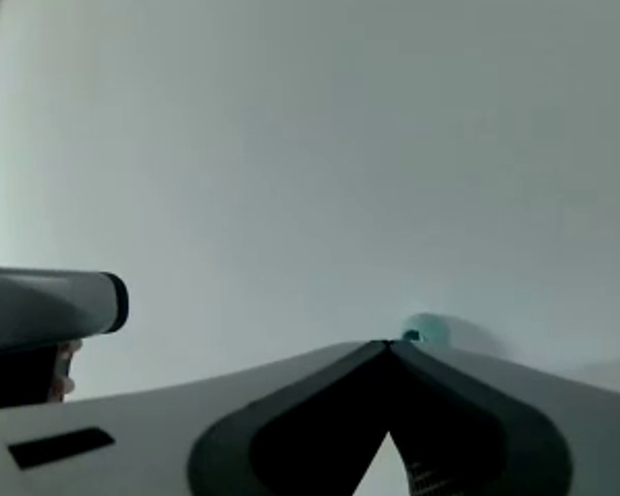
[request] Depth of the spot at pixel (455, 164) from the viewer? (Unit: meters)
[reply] About 0.113 m
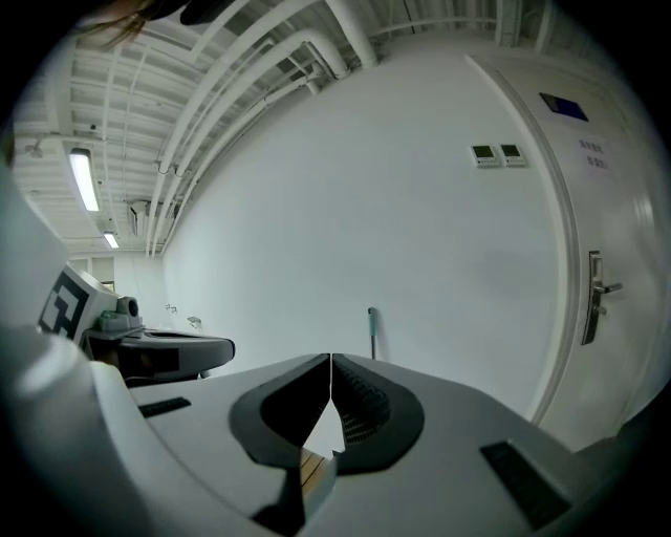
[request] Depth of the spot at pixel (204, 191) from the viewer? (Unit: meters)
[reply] About 1.284 m
